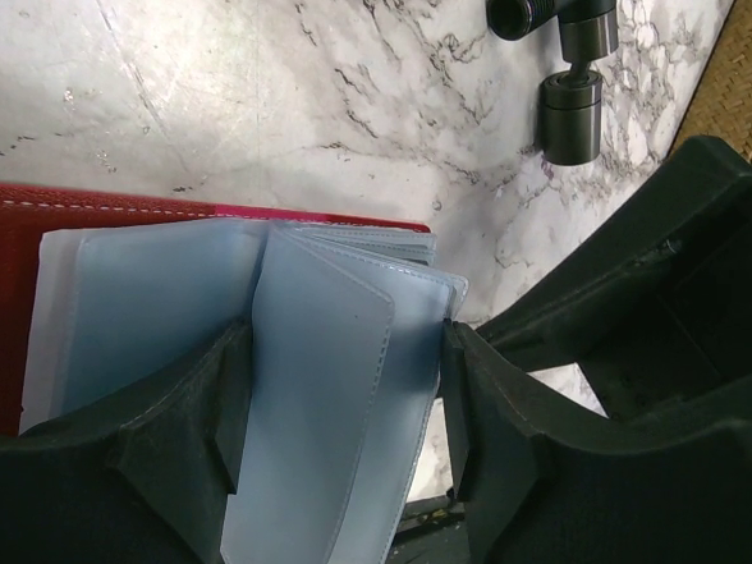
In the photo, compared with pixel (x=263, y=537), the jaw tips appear higher.
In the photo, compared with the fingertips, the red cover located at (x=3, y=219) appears higher.
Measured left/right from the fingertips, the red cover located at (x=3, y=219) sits 6.6 centimetres left.
